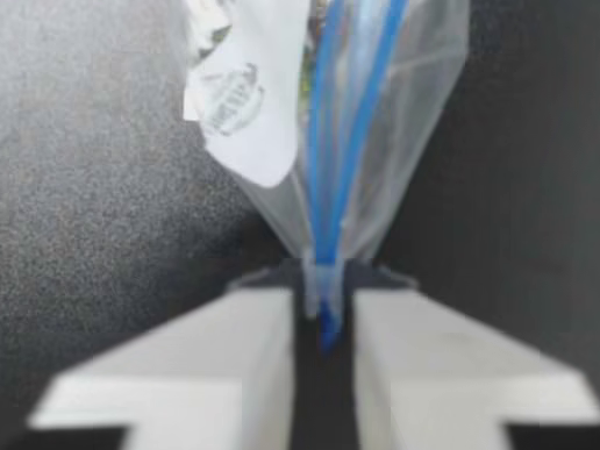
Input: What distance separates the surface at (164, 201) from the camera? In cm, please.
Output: Roughly 25.6 cm from the viewpoint.
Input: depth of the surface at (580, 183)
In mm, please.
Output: Depth: 269 mm.
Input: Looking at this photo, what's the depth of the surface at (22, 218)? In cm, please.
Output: Maybe 25.4 cm.
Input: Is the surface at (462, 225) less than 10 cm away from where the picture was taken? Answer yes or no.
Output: No
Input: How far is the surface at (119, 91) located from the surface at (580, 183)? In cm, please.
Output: Roughly 16.6 cm.
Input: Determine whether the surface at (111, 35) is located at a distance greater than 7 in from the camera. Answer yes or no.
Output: Yes
